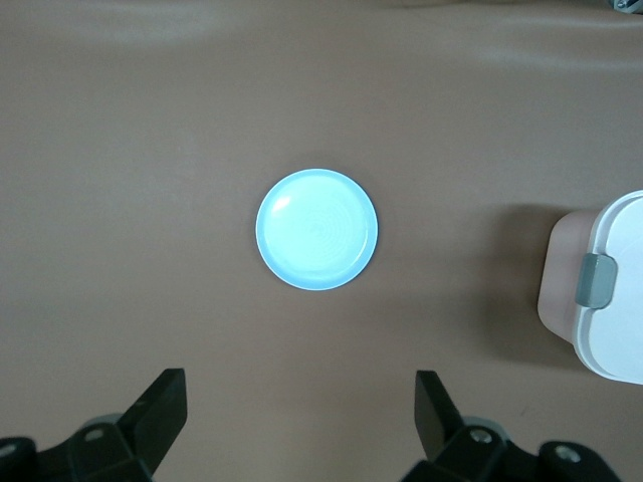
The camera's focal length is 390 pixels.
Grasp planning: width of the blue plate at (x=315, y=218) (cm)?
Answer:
18.5 cm wide.
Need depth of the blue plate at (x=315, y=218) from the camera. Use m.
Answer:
It's roughly 0.607 m from the lens.
